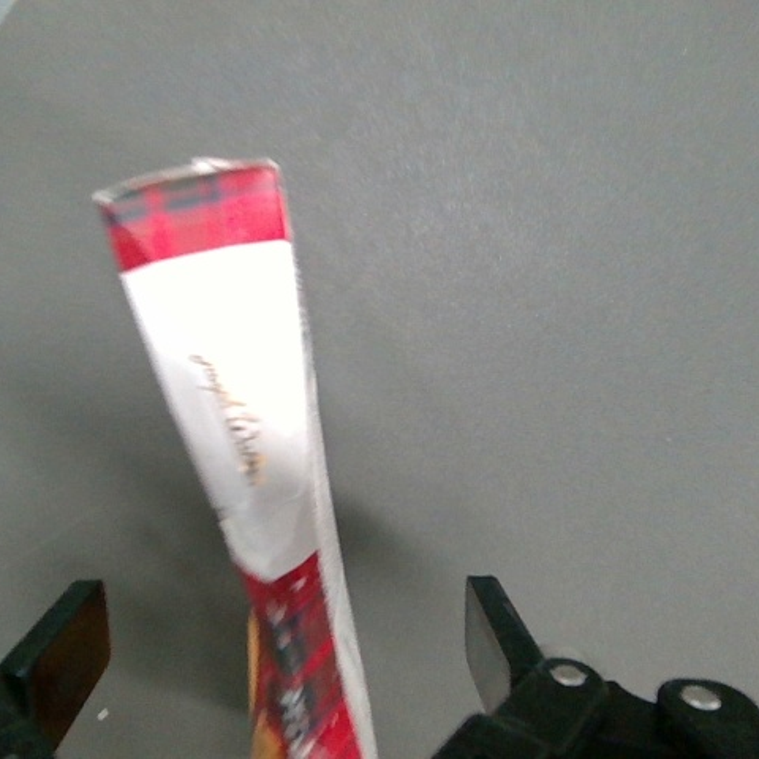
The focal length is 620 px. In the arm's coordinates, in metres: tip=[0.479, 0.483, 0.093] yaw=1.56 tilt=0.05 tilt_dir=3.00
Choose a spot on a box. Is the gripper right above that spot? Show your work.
Box: at (231, 441)
Spot straight below the gripper: (281, 584)
Gap right in the image ≈ -0.008 m
Gap up in the image ≈ 0.043 m
Image right, in the arm's axes = (cos(yaw), sin(yaw)) = (cos(1.56), sin(1.56)) = (0.011, 1.000)
Image up, in the arm's axes = (-sin(yaw), cos(yaw)) = (-1.000, 0.011)
Move = gap right · image right + gap up · image up = -0.008 · (0.011, 1.000) + 0.043 · (-1.000, 0.011) = (-0.043, -0.008) m
New position = tip + move = (0.479, 0.483) + (-0.043, -0.008) = (0.436, 0.475) m
Distance to move = √((-0.043)² + (-0.008)²) = 0.044 m
Lined up (within 0.02 m)? 0.044 ≥ 0.02, so no
